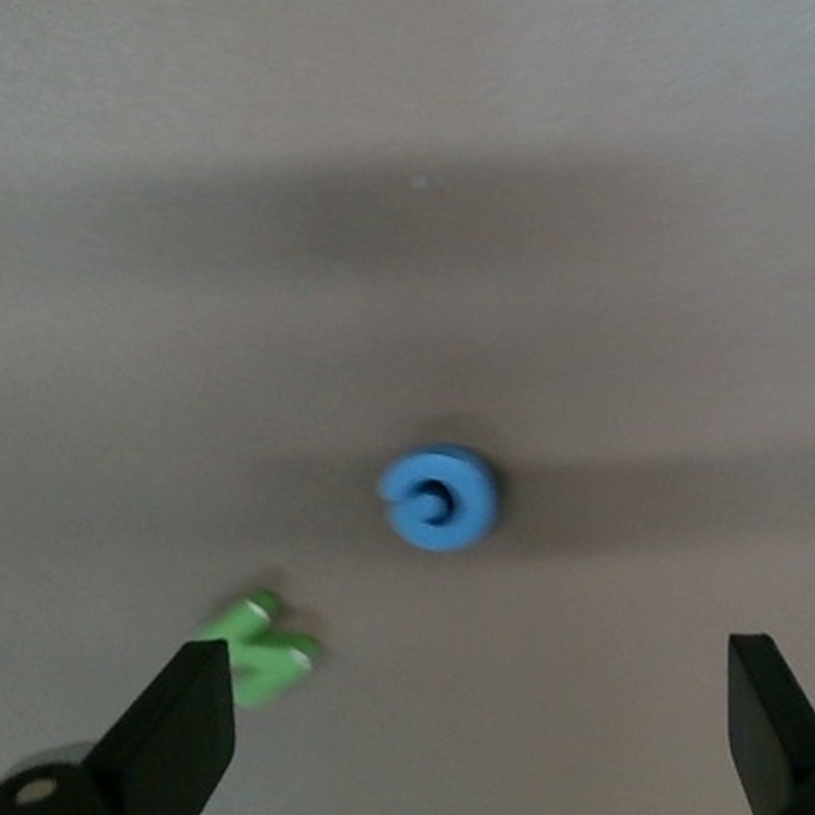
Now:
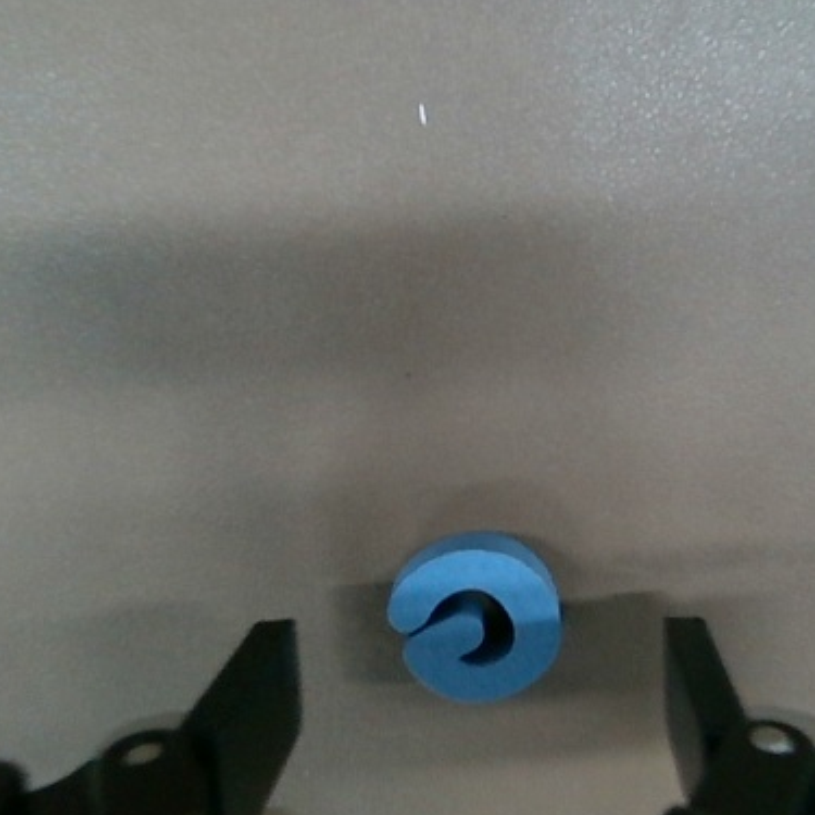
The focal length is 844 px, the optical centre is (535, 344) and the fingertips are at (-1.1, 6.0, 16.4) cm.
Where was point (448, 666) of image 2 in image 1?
[418, 524]
